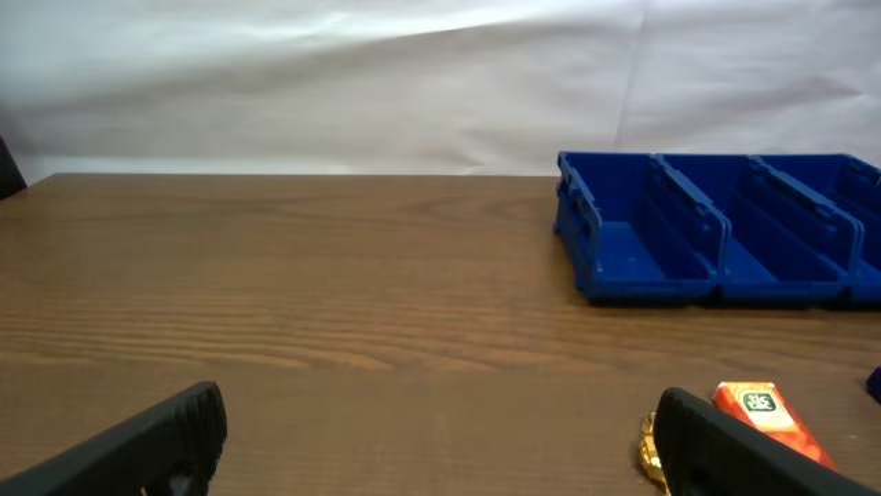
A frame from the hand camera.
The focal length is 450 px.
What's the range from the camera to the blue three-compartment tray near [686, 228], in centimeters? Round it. 38 cm
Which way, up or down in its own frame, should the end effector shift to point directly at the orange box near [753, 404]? down
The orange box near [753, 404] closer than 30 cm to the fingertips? yep
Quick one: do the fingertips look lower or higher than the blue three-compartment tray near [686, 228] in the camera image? lower
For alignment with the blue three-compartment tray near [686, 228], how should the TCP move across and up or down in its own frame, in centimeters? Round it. right 20 cm; down 8 cm
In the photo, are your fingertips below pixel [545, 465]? nope
